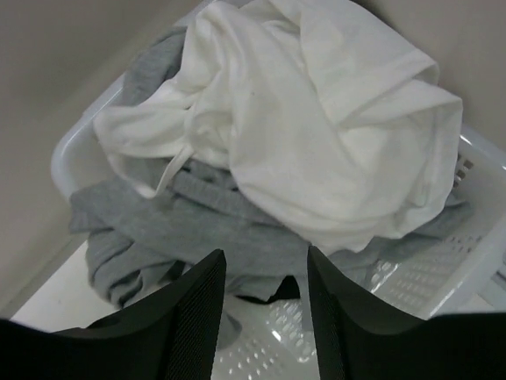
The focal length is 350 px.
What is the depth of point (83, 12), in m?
0.278
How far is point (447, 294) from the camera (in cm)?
22.6
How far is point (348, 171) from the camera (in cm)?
22.1
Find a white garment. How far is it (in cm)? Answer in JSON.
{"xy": [297, 94], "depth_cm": 21.2}
